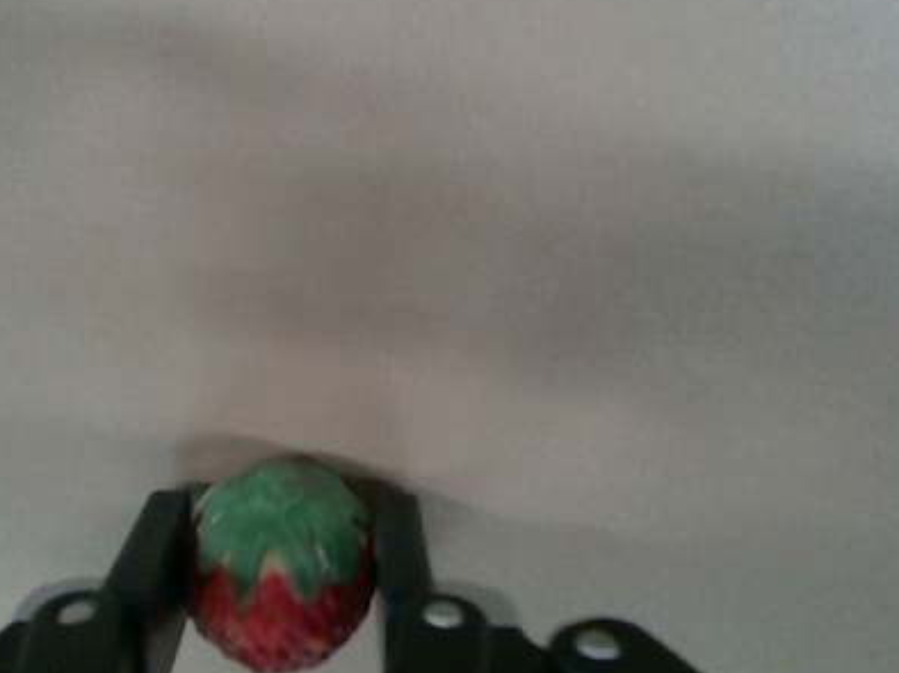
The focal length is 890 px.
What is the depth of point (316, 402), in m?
0.154
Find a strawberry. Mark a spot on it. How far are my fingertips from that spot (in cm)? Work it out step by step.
Where the fingertips would meet: at (287, 546), depth ≈ 16.4 cm
Strawberry: at (281, 539), depth ≈ 13.7 cm
Ahead = object depth - fingertip depth = 13.7 - 16.4 = -2.7 cm
Right of the fingertips ≈ 0.1 cm
Down from the fingertips ≈ -1.1 cm
Total distance = √(ahead² + right² + down²) = √((-2.7)² + 0.1² + (-1.1)²) = 2.9 cm
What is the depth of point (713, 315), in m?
0.145
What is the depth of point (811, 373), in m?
0.147
